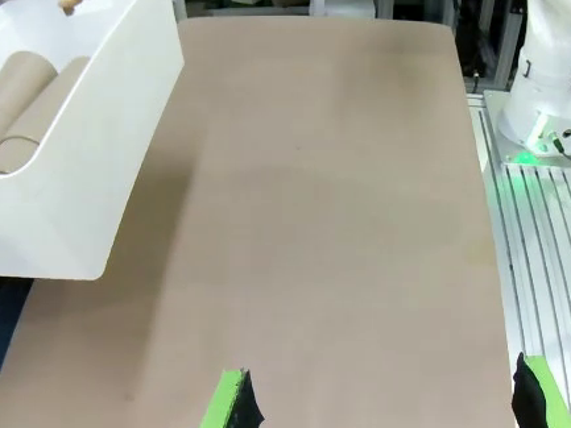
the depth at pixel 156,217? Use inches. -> 25.1 in
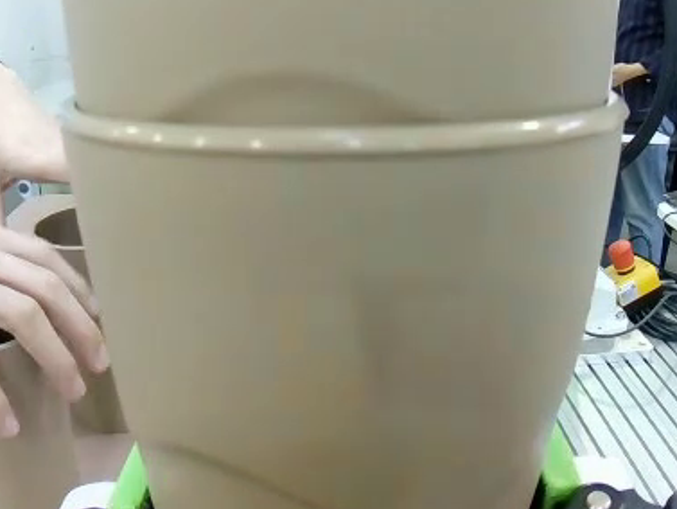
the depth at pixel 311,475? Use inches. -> 3.0 in
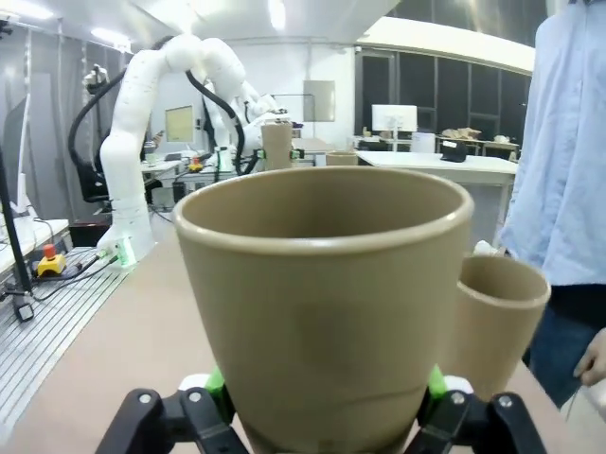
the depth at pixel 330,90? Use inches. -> 215.5 in
